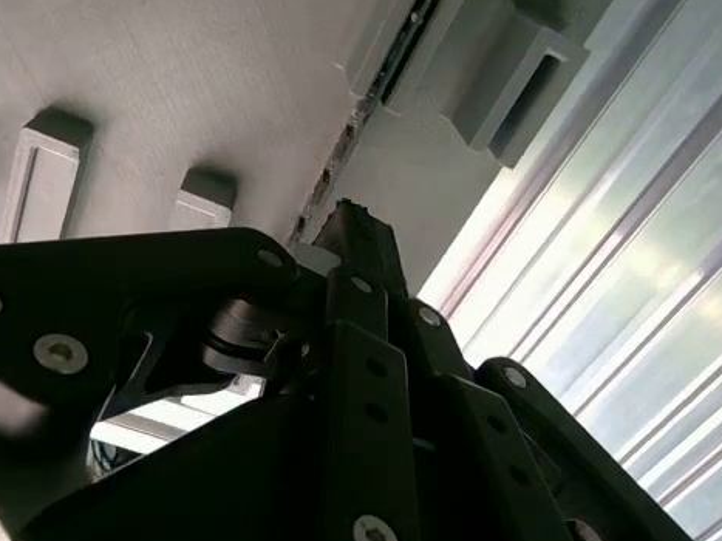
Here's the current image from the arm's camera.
Which one's nearer, the surface at x=552, y=407 or the surface at x=214, y=510? -> surface at x=214, y=510
Who's closer to the camera, the surface at x=272, y=347 or the surface at x=167, y=515? -> surface at x=167, y=515
I need the actual distance from the surface at x=272, y=347 to the surface at x=226, y=248, not the on-screen one. Measure in centimeters. -> 2.0
In this picture, how far from the camera is the surface at x=569, y=333 (centimeters)? -> 24.5
The surface at x=226, y=248 and the surface at x=13, y=272: which one is nearer to the camera? -> surface at x=13, y=272
